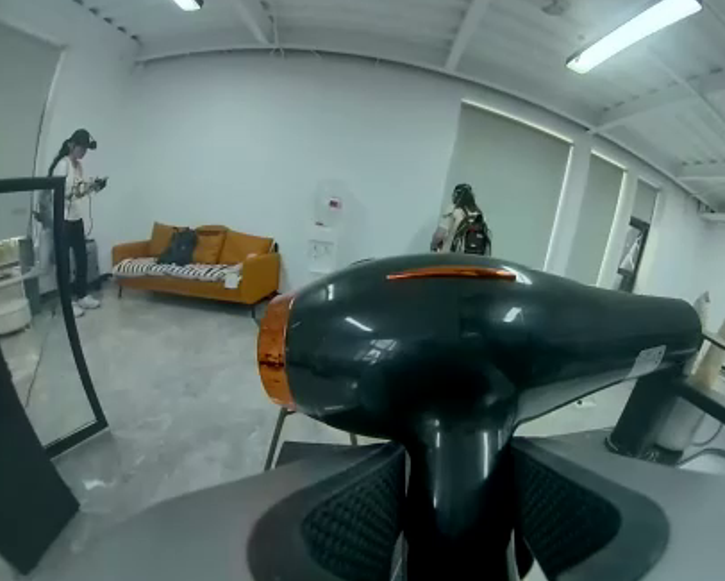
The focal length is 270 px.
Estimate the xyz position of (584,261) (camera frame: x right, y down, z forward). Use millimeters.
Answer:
(2844, -442, 2739)

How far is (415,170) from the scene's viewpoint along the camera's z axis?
2.69 metres

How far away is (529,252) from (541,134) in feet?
4.86

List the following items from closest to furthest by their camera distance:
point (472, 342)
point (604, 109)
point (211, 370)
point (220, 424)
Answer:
1. point (472, 342)
2. point (220, 424)
3. point (211, 370)
4. point (604, 109)

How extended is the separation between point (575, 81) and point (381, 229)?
2.58 m

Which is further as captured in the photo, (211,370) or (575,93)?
(575,93)

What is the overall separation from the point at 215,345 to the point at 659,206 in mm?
5526

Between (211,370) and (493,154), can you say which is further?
(493,154)

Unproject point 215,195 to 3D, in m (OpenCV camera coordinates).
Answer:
(-1.577, -0.980, 2.821)

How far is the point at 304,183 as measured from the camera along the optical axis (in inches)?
108.76

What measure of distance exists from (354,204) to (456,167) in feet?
3.82

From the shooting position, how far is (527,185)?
2.67 meters

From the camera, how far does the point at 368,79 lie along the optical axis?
251.1cm

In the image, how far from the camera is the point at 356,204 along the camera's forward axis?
2.78m

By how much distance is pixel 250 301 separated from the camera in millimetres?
2519

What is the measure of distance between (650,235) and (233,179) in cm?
548.5

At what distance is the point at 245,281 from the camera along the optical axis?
95.61 inches

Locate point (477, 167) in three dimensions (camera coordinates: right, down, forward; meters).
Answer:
(1.193, -1.402, 2.681)

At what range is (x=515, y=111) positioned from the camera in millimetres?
2467

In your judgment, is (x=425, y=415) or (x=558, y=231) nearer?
(x=425, y=415)

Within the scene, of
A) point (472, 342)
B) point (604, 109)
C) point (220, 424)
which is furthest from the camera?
point (604, 109)

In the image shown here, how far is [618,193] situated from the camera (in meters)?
2.50

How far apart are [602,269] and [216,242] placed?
4.66 meters
